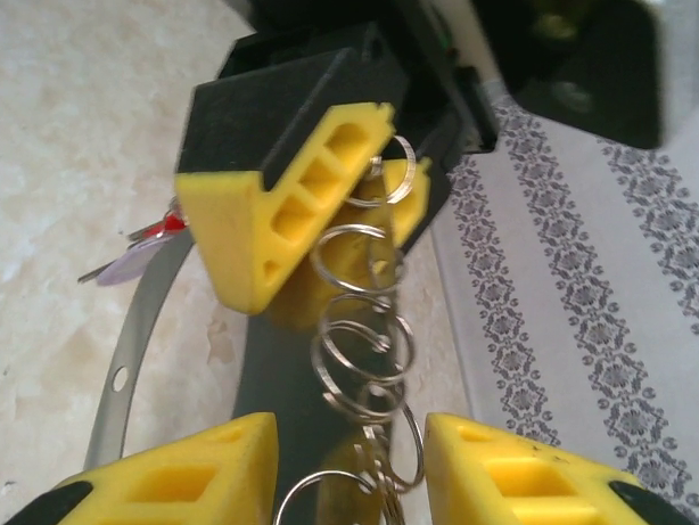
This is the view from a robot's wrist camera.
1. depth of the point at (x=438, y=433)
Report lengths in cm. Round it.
about 8 centimetres
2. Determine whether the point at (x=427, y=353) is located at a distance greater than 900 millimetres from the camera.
no
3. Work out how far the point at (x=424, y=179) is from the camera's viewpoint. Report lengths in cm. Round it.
about 13 centimetres
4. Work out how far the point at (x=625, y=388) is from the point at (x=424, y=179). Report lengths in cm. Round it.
about 59 centimetres
